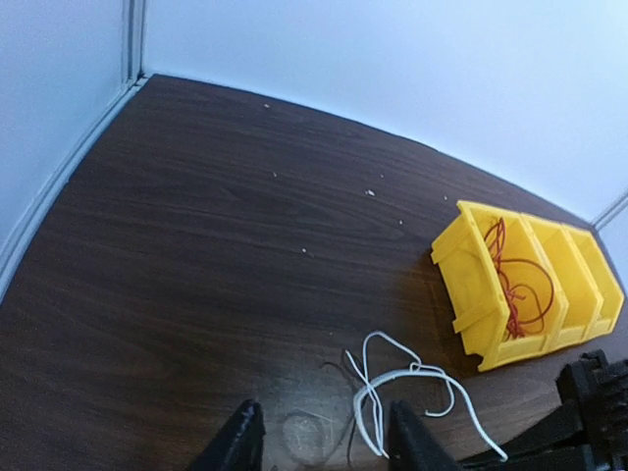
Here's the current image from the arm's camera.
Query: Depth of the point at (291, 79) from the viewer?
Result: Approximately 504 millimeters.
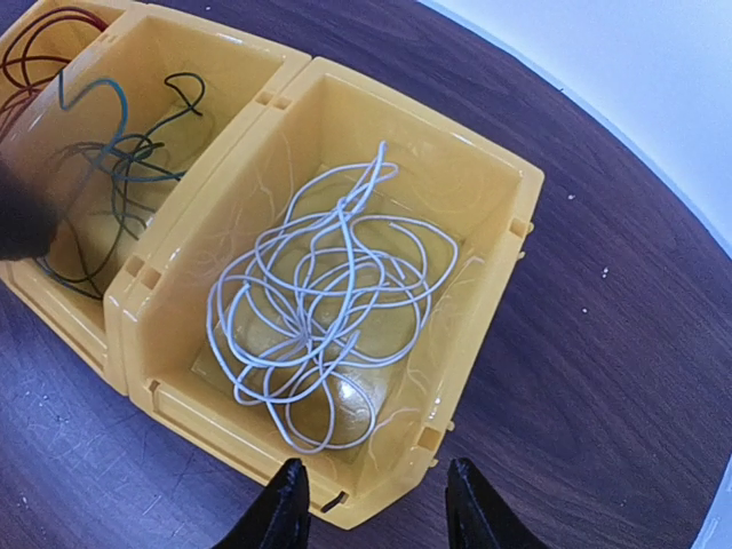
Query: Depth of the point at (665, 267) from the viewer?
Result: Approximately 247 millimeters.
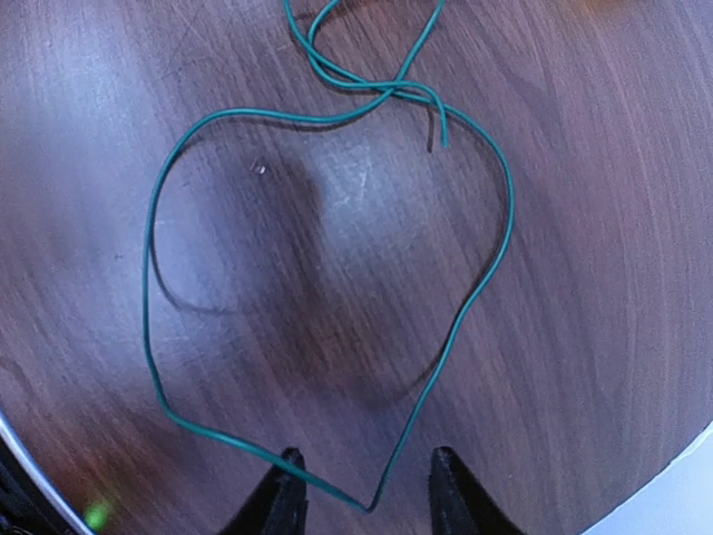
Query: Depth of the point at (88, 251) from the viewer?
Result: Approximately 111 millimeters.
